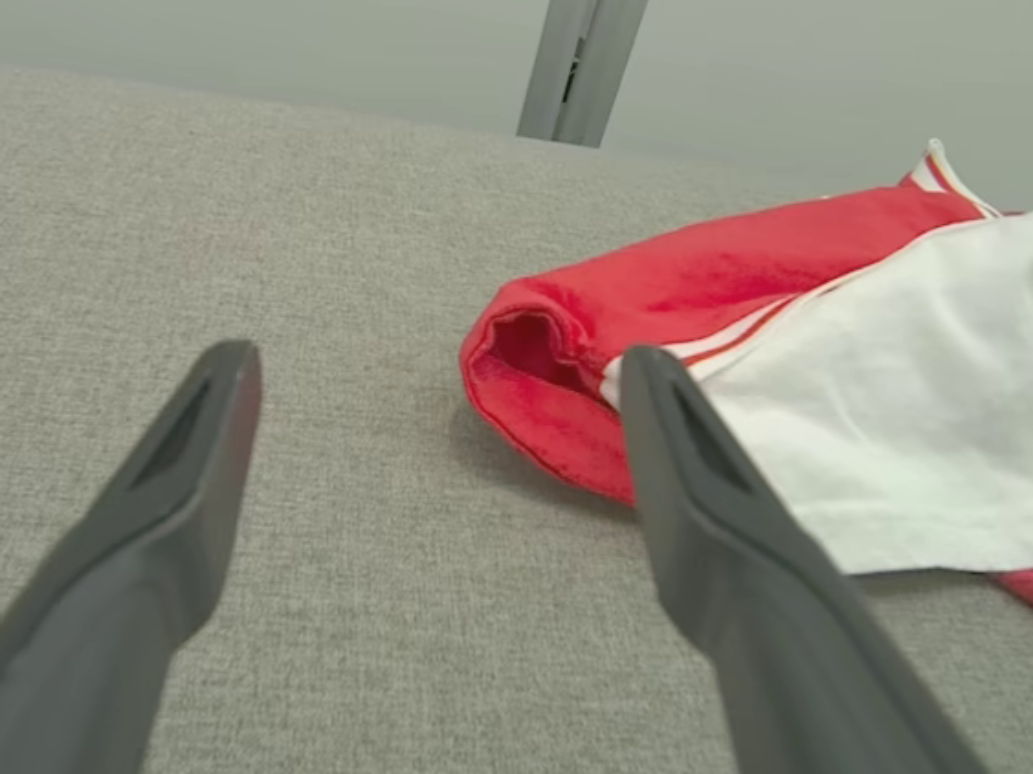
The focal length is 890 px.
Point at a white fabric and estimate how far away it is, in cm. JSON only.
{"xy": [890, 395], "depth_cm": 23.9}
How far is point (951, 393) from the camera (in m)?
0.241
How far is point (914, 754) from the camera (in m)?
0.060
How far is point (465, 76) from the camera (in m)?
0.726
